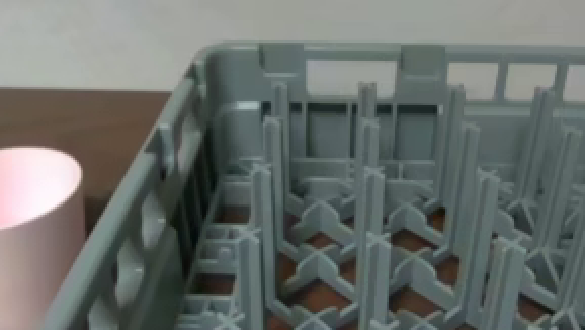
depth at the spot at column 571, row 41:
22 inches
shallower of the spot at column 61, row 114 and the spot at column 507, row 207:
The spot at column 507, row 207
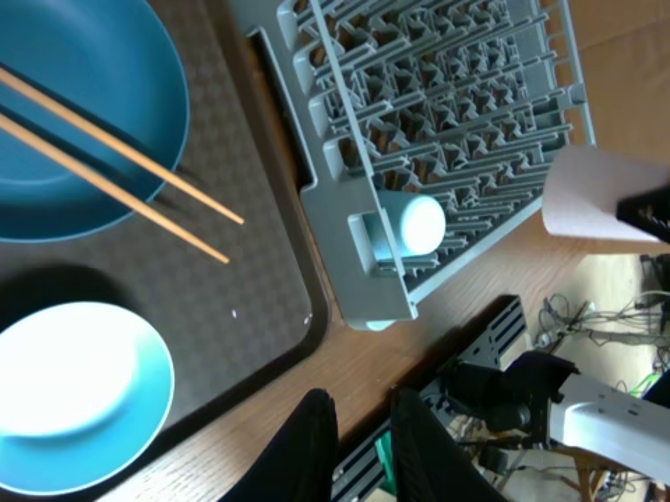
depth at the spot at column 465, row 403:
21 inches
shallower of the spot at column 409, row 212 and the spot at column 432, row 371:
The spot at column 409, row 212
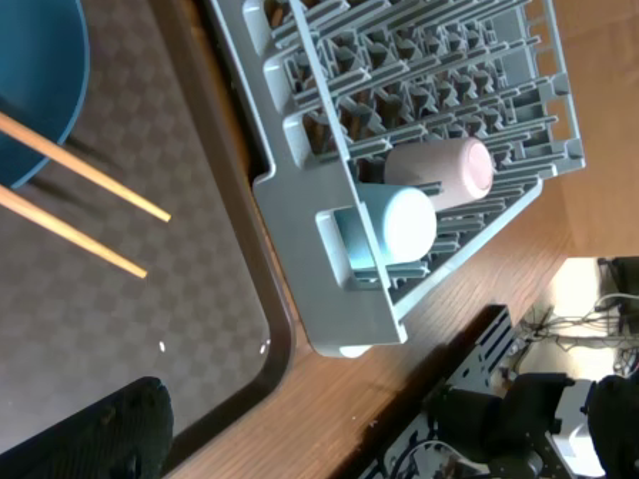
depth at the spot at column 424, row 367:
20 inches
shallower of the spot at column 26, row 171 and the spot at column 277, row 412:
The spot at column 26, row 171
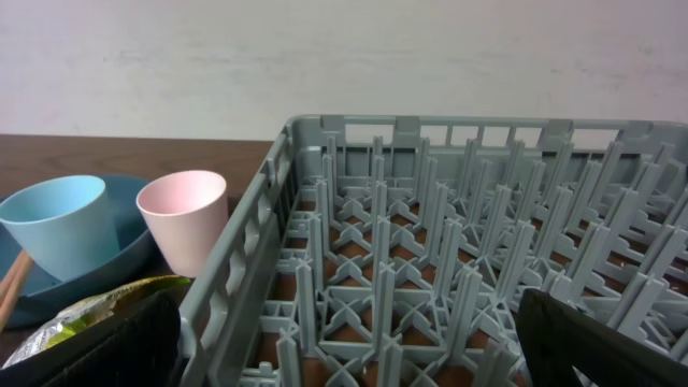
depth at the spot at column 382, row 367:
9 inches
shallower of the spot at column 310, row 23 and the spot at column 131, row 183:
The spot at column 131, row 183
